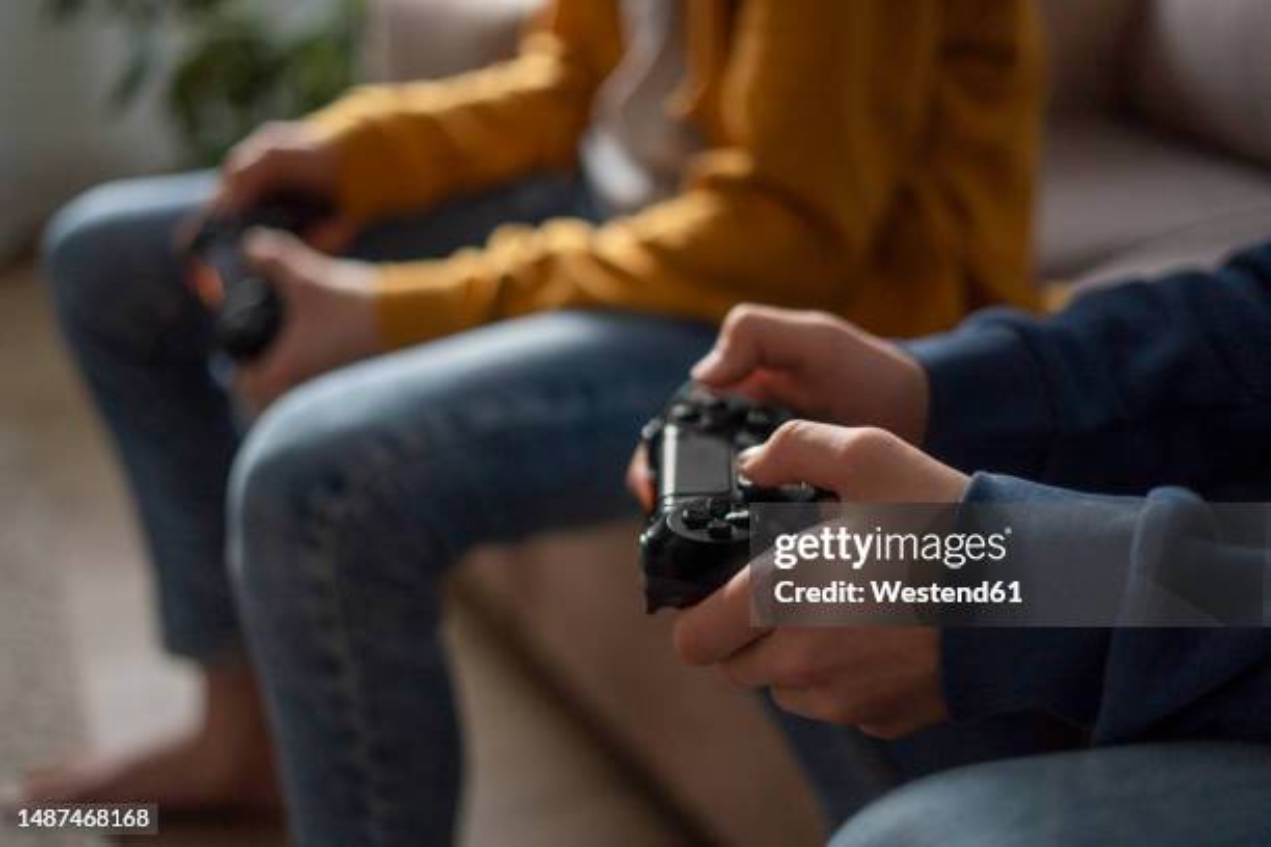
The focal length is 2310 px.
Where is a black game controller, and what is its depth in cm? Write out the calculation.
Location: (702, 495)
Edge pixels: (678, 607), (727, 397)
Apparent size = √((727 − 678)² + (607 − 397)²) = 216 px
Real size ≈ 10.5 cm
Depth = focal length × real size ÷ apparent size = 2310 × 10.5 ÷ 216 = 112.3 cm
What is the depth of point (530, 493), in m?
1.53
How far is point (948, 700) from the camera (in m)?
1.07
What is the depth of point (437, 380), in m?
1.54
